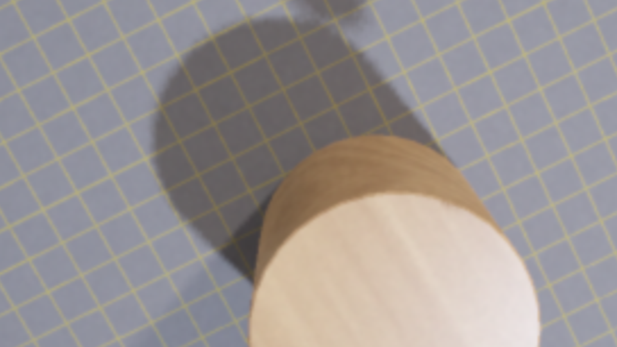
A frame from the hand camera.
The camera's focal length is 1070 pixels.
- Could you estimate how far the spot at pixel <364, 232> is from the camera?
1. 7.2 in 2. 3.8 in
- 1
- What distance is the cylinder @ <389, 307> from the camera at?
1. 11.9 in 2. 31.0 in 3. 19.2 in 4. 7.4 in
- 4
- How far from the camera would you say the spot at pixel <105, 71> is?
1. 15.2 in 2. 9.3 in 3. 40.6 in 4. 24.8 in
- 2
